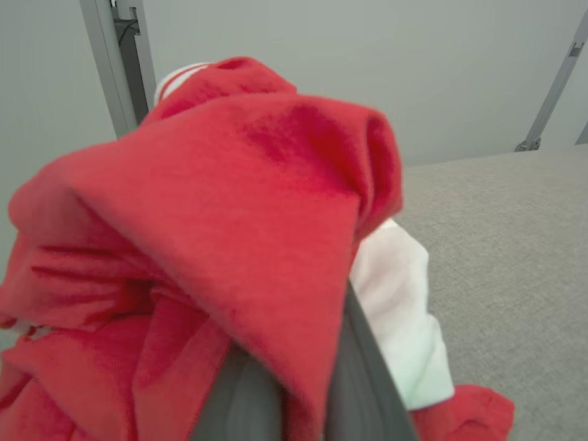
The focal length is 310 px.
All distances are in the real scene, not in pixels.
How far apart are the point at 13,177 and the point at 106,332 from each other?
20.48 inches

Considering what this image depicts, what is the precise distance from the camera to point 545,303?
186 mm

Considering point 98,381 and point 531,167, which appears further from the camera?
point 531,167

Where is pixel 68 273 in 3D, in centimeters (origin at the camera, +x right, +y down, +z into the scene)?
(-6.5, 1.5, 8.8)

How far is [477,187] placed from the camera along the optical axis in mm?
318

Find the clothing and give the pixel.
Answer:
(222,214)

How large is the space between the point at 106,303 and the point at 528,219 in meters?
0.325

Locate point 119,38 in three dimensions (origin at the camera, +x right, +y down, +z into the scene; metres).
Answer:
(-0.240, -0.249, 0.412)

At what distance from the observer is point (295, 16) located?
468mm

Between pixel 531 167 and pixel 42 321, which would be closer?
pixel 42 321

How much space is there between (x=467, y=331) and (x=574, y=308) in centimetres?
8.2

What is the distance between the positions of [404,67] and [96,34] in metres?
0.520

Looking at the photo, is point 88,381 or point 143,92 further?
point 143,92

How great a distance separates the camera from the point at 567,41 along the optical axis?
69.8 cm

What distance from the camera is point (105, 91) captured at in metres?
0.439

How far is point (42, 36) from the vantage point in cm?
37.5

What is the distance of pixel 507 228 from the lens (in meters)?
0.254

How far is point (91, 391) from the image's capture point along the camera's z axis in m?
0.082
